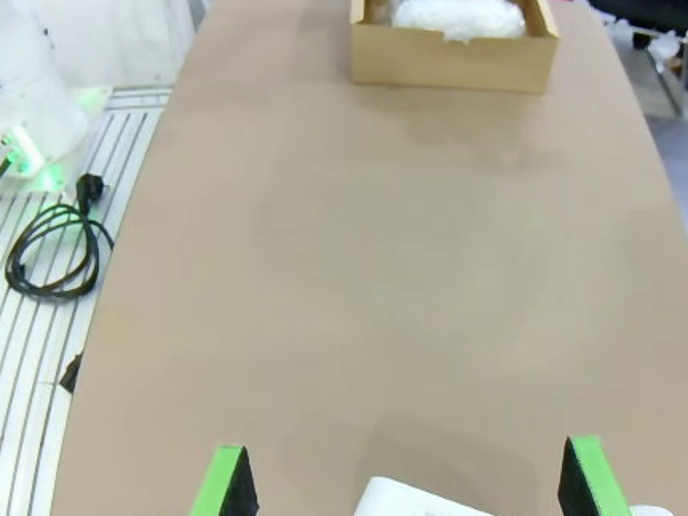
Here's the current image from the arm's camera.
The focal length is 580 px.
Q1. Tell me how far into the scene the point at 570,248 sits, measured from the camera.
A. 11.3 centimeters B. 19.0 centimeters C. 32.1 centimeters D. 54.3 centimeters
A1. D

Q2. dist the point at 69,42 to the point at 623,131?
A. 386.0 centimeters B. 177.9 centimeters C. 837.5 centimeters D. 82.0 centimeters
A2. B

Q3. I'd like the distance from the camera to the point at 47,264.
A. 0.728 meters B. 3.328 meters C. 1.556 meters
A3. A

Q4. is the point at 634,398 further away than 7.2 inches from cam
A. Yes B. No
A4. A

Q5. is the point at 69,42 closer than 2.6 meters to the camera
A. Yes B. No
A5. A

